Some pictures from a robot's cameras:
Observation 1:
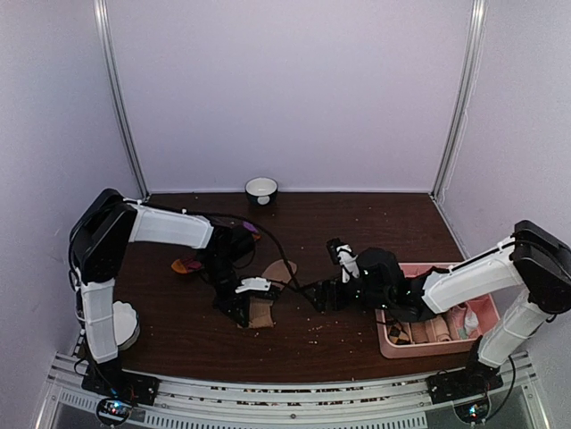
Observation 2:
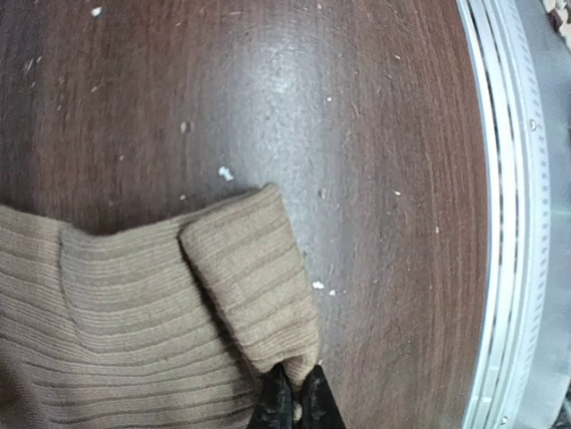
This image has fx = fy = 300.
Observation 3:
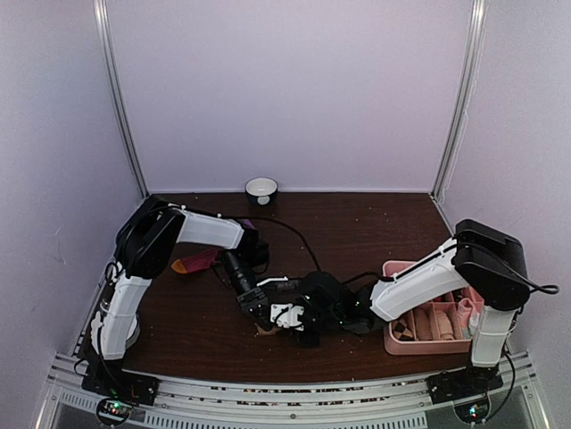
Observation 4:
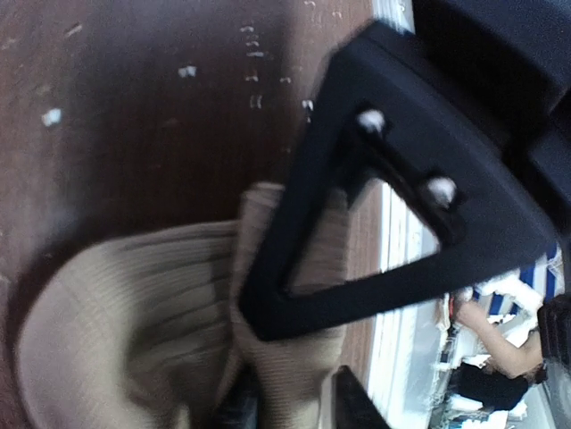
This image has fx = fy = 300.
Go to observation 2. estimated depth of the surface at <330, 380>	4.4 inches
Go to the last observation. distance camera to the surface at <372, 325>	7.9 inches
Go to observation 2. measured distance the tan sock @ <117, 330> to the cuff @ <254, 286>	1.8 inches
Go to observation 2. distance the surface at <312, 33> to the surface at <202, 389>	5.3 inches
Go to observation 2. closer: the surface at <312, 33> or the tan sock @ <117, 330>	the tan sock @ <117, 330>
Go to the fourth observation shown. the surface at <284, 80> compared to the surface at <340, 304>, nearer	the surface at <340, 304>
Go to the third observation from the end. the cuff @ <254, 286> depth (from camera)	3.3 inches
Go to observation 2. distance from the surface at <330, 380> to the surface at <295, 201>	2.9 inches
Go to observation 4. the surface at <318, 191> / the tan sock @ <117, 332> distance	2.3 inches
